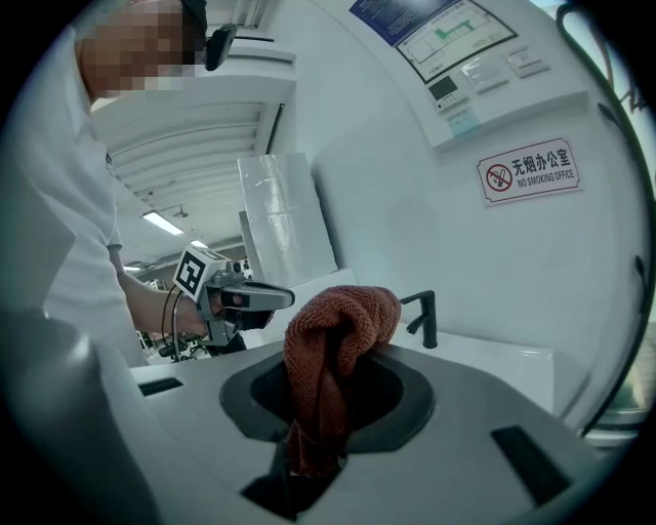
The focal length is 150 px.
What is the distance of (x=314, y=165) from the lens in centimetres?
84.2

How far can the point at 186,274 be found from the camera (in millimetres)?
183

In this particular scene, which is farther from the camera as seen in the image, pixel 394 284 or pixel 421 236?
pixel 394 284

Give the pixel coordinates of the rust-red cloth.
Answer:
(333, 348)

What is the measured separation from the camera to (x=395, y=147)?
0.42 meters

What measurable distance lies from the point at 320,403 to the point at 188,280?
0.776 feet

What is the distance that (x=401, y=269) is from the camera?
0.54 metres

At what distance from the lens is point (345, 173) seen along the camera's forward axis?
2.124ft

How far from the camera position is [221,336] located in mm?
200

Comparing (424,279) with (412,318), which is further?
(412,318)

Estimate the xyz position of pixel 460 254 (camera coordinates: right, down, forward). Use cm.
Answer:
(36.8, -2.3, 35.6)

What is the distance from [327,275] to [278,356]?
2.200ft

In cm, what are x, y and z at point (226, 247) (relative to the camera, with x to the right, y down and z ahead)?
(-382.8, -58.3, 518.6)

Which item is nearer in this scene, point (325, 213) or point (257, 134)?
point (325, 213)

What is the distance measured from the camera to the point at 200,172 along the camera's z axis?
160.9 cm

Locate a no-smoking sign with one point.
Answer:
(527, 172)

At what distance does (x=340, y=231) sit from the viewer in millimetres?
797

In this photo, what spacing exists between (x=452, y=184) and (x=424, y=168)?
95 mm

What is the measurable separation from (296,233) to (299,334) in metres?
0.69
